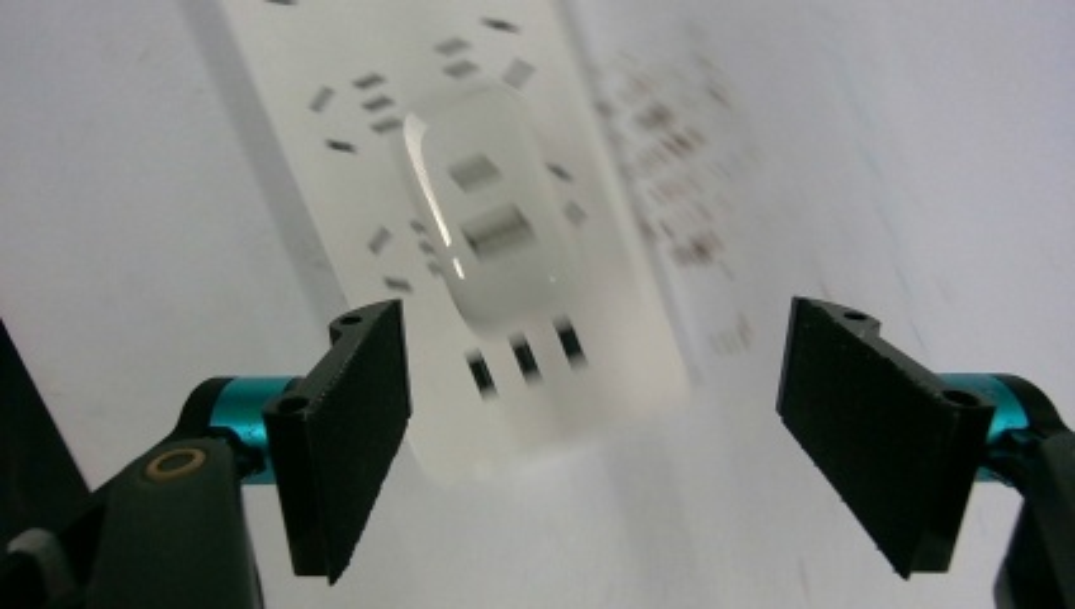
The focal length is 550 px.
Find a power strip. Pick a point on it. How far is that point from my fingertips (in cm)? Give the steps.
Where the fingertips would meet: pixel (579, 346), depth ≈ 11.2 cm
Power strip: pixel (528, 384), depth ≈ 16.2 cm
Forward = object depth − fingertip depth = 16.2 − 11.2 = 5.0 cm
Right of the fingertips ≈ -1.1 cm
Down from the fingertips ≈ 1.5 cm
Straight-line distance = √(forward² + right² + down²) = √(5.0² + (-1.1)² + 1.5²) = 5.3 cm
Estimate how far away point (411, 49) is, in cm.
14.9
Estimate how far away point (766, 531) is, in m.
0.197
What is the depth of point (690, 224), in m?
0.182
